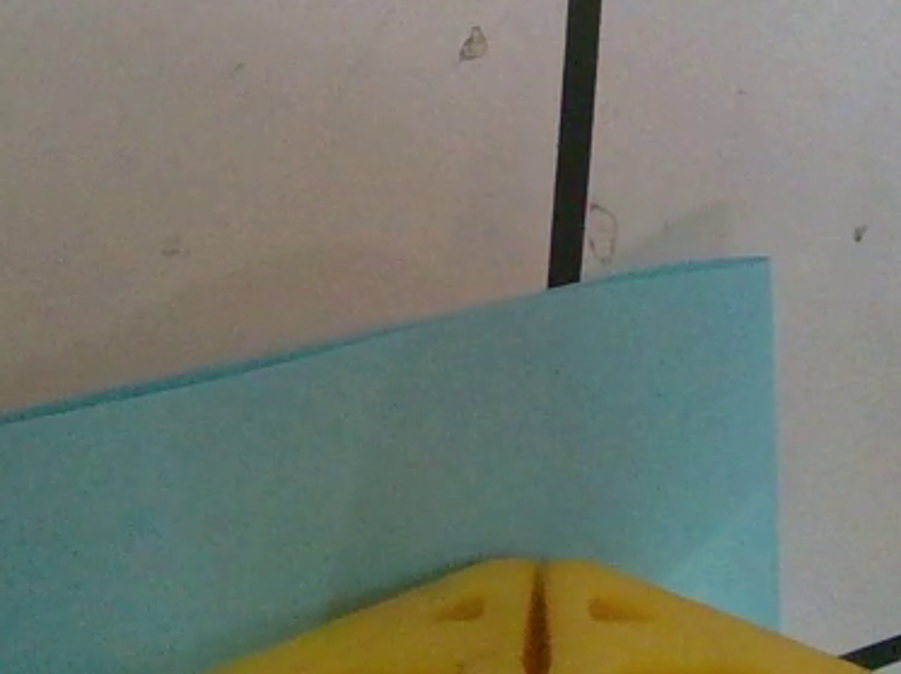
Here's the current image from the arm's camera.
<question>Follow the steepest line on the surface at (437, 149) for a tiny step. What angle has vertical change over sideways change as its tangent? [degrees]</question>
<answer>0°</answer>
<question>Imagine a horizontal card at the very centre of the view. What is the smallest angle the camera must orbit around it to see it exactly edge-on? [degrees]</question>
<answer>58°</answer>
